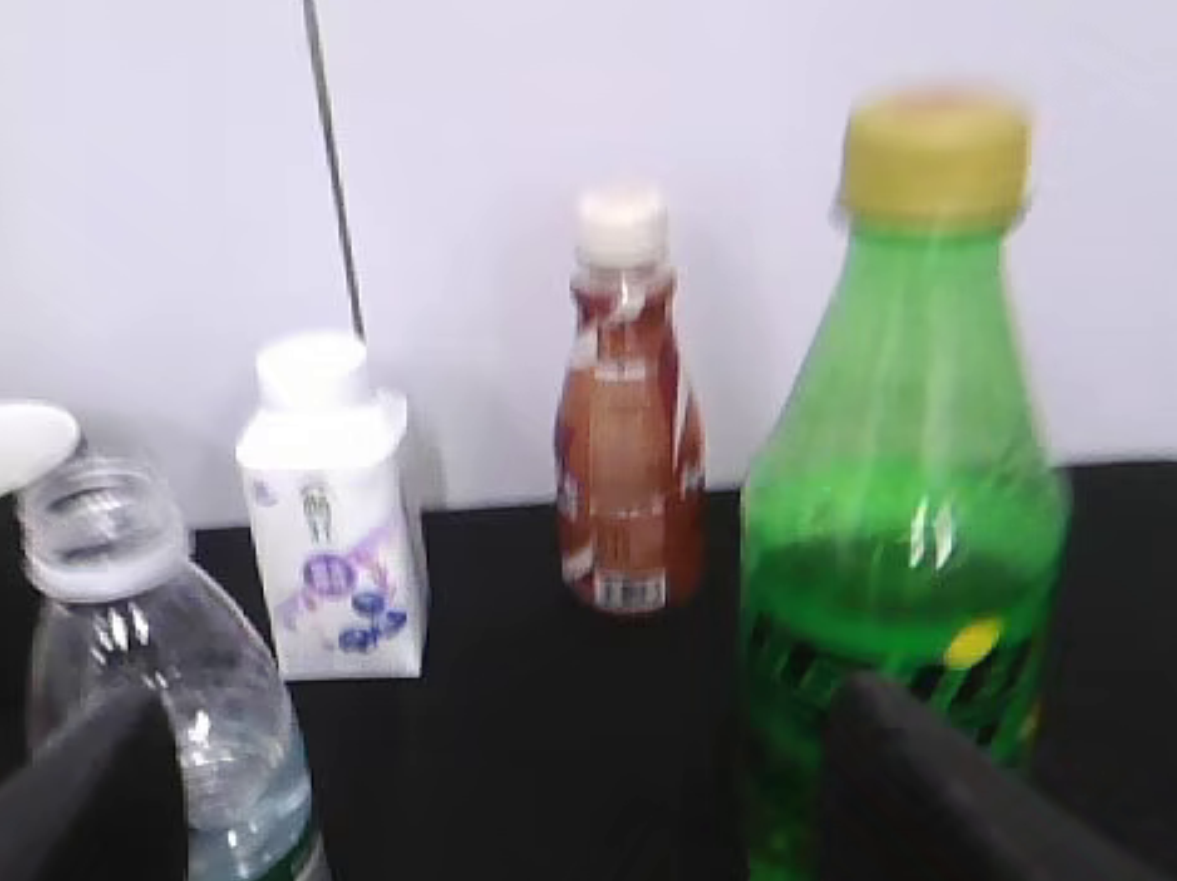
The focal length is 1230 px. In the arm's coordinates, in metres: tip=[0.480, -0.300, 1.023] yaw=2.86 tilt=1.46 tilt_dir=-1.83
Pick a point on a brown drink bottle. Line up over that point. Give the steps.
Brown drink bottle: at (626, 483)
Going straight down, the gripper lands: below the picture
Gap right in the picture ≈ 0.028 m
Gap up in the picture ≈ 0.284 m
Picture right, in the arm's axes = (cos(yaw), sin(yaw)) = (cos(2.86), sin(2.86)) = (-0.961, 0.278)
Picture up, in the arm's axes = (-sin(yaw), cos(yaw)) = (-0.278, -0.961)
Move = gap right · picture right + gap up · picture up = 0.028 · (-0.961, 0.278) + 0.284 · (-0.278, -0.961) = (-0.106, -0.265) m
New position = tip + move = (0.480, -0.300) + (-0.106, -0.265) = (0.374, -0.565) m
Distance to move = √((-0.106)² + (-0.265)²) = 0.285 m
Already lined up (within 0.02 m)? 0.285 ≥ 0.02, so no
